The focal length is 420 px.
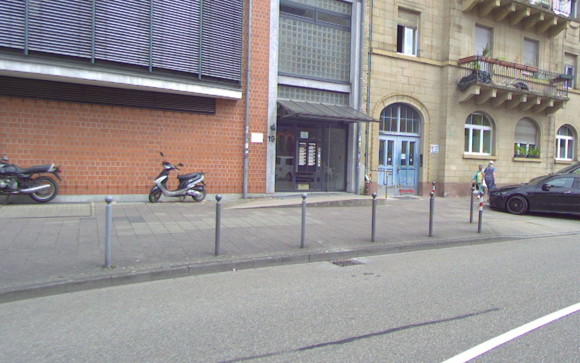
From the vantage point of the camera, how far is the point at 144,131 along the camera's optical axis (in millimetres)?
12609

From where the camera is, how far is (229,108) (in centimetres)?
1358

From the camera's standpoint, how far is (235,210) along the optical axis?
36.6ft

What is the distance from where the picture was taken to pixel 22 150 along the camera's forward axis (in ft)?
37.6

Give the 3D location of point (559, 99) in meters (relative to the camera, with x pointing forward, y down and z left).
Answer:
(18.87, -3.74, -12.88)

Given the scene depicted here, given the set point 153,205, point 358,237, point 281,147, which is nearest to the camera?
point 358,237

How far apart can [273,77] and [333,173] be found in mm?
4769

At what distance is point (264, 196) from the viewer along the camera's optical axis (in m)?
13.7

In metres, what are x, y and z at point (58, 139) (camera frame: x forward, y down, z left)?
(11.74, -1.07, 6.06)

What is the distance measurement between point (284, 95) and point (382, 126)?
6804 millimetres

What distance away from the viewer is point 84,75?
11056mm

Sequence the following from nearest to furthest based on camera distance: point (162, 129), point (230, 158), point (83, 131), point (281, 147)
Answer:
point (83, 131) < point (162, 129) < point (230, 158) < point (281, 147)

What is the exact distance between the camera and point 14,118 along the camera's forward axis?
11.3 m

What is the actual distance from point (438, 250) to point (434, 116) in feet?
35.0

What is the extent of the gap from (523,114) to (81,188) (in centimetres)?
1874

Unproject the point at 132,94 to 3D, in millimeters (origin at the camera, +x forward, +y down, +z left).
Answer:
(12459, -2397, 4443)

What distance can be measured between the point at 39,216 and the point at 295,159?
787cm

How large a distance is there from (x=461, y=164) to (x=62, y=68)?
14700 millimetres

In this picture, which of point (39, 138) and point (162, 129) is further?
point (162, 129)

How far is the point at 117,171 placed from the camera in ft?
40.6

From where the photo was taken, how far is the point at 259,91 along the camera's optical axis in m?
14.0

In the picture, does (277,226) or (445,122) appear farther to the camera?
(445,122)

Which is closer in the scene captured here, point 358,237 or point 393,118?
point 358,237
